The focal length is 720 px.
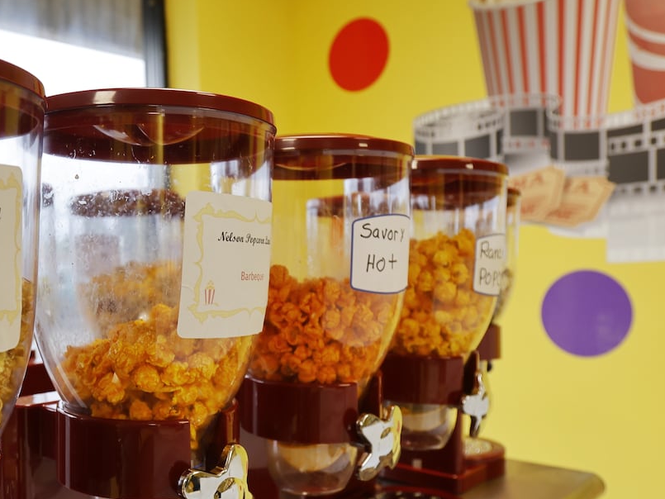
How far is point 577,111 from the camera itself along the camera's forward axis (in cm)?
222

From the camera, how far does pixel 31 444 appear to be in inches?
21.6

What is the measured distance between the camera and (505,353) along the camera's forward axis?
235 cm

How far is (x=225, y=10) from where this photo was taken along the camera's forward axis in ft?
8.86

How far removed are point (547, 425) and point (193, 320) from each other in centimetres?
200

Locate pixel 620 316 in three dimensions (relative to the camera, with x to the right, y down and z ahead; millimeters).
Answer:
(831, 200, 2141)

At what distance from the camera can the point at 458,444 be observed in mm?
1004

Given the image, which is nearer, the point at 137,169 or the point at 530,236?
the point at 137,169

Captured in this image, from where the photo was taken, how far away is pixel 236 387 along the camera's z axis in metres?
0.55

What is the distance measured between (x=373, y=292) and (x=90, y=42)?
2.07 metres

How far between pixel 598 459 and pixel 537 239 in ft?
2.27

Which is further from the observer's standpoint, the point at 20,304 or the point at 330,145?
the point at 330,145

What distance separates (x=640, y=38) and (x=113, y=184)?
6.45ft

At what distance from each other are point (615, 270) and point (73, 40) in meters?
1.84

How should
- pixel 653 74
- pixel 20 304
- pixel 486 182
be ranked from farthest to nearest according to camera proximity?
1. pixel 653 74
2. pixel 486 182
3. pixel 20 304

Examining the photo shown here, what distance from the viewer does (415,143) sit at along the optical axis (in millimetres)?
2626

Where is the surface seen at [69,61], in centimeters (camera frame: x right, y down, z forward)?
(-86, -61, 237)

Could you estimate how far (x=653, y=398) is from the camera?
208cm

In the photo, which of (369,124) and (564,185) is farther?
(369,124)

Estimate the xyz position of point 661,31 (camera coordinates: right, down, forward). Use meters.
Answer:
(0.88, -0.57, 2.08)

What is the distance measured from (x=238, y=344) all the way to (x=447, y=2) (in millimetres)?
2212

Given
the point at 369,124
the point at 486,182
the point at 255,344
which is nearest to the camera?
the point at 255,344

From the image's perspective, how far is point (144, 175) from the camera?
50cm
